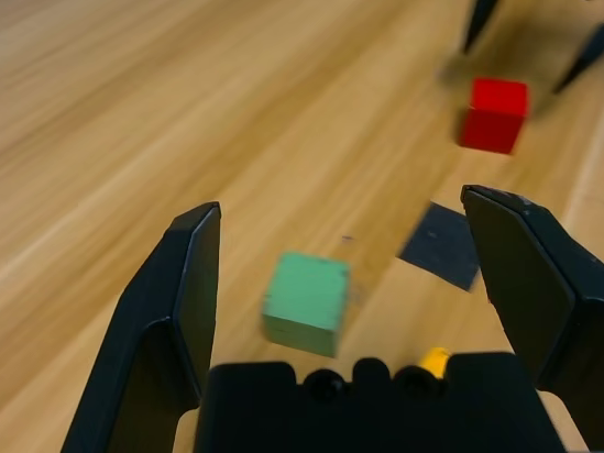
Question: Report the depth value at the green block. Report lengths in mm.
Answer: 228 mm

Question: Could you tell me whether the green block would fit into a gap 73 mm wide? Answer yes or no.
Answer: yes

